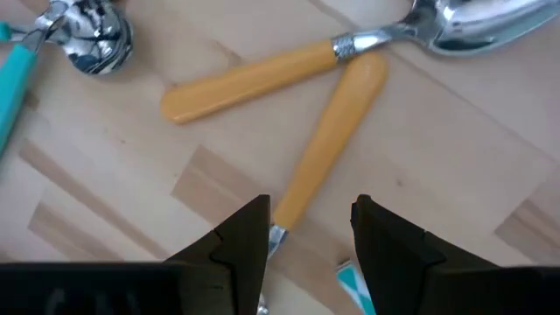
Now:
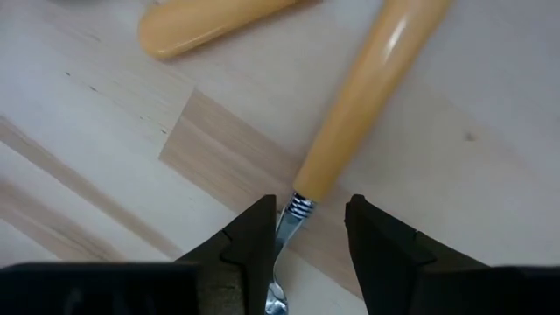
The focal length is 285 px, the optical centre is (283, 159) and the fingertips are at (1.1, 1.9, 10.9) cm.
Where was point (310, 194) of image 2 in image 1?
[285, 224]
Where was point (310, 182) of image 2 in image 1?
[286, 212]
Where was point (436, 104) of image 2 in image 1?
[375, 158]
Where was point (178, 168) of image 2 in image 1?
[186, 202]
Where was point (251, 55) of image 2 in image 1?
[243, 122]
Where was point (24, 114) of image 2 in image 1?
[68, 158]
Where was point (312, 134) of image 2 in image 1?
[287, 179]
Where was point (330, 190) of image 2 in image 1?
[301, 219]
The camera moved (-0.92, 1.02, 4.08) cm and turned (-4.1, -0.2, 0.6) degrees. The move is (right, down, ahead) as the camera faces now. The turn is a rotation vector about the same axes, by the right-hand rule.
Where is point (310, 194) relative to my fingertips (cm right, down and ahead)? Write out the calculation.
In image 1: (285, 224)
Lens distortion: small
Without the rotation = (285, 224) rotated by (4.1, 0.2, -0.6) degrees = (287, 203)
Disparity in x = 287 - 310 = -23 px
Pixels from centre = 287 - 283 = 4 px
Depth = (focal length × move right - pixels from centre × move ahead) / disparity = (285 × (-0.92) - 4 × 4.08) / (-23) = (-262.2 - 16.32) / (-23) = -278.52 / (-23) = 12.1 cm
Right of the camera = (x - centre x) × depth / focal length = (310 - 283) × 12.1 / 285 = 1.1 cm
Down from the camera = (y - centre y) × depth / focal length = (194 - 159) × 12.1 / 285 = 1.5 cm
Offset = (right, down, depth) - fingertips = (1.1, 1.5, 12.1) - (1.1, 1.9, 10.9) = (0.0, -0.4, 1.2) cm
Between the fingers? maybe
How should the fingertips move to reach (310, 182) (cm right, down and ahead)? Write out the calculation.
In image 1: (286, 212)
Lens distortion: small
Without the rotation = (286, 212) rotated by (4.1, 0.2, -0.6) degrees = (287, 191)
Disparity in x = 287 - 310 = -23 px
Pixels from centre = 287 - 283 = 4 px
Depth = (focal length × move right - pixels from centre × move ahead) / disparity = (285 × (-0.92) - 4 × 4.08) / (-23) = (-262.2 - 16.32) / (-23) = -278.52 / (-23) = 12.1 cm
Right of the camera = (x - centre x) × depth / focal length = (310 - 283) × 12.1 / 285 = 1.1 cm
Down from the camera = (y - centre y) × depth / focal length = (182 - 159) × 12.1 / 285 = 1.0 cm
Offset = (right, down, depth) - fingertips = (1.1, 1.0, 12.1) - (1.1, 1.9, 10.9) = (0.0, -0.9, 1.2) cm
Between the fingers? maybe
